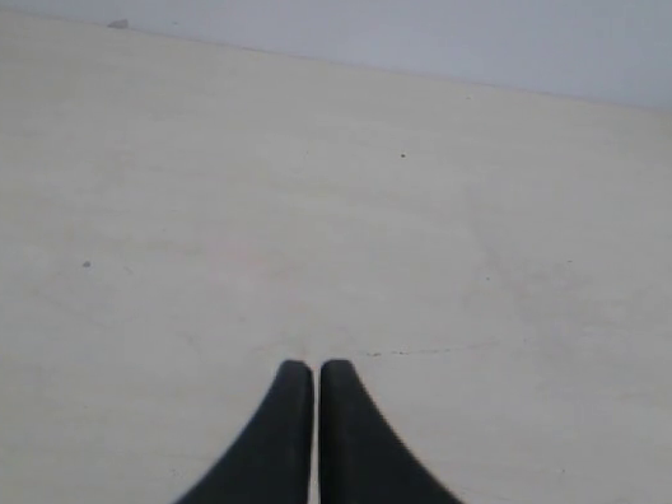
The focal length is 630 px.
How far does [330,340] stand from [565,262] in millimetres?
184

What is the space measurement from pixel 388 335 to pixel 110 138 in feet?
0.859

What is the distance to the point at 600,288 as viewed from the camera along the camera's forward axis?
0.410 metres

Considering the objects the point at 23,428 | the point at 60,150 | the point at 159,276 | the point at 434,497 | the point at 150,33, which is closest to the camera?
the point at 434,497

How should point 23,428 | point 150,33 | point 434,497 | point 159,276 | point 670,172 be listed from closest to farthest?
point 434,497
point 23,428
point 159,276
point 670,172
point 150,33

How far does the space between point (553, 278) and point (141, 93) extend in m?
0.357

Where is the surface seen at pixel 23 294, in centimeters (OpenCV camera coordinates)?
(-16.5, 2.2, 33.2)

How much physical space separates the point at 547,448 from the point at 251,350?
152 mm

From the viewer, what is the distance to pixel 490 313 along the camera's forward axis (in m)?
0.375

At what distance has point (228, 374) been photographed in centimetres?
31.1

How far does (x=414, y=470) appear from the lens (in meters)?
0.080

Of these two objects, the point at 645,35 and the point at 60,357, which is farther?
the point at 645,35

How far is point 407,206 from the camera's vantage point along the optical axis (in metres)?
0.450

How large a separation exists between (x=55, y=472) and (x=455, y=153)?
0.381 metres

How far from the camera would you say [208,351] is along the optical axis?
0.320 m

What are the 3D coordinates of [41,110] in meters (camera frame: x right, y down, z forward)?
(-0.226, -0.109, 0.478)

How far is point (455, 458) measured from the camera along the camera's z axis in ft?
0.965

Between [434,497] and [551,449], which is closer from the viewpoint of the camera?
[434,497]

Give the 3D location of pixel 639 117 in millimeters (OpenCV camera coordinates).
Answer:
(306, -136, 638)

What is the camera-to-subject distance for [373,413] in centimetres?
9.5

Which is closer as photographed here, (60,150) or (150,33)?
(60,150)

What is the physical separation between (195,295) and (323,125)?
9.20 inches

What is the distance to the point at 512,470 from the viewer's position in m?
0.295
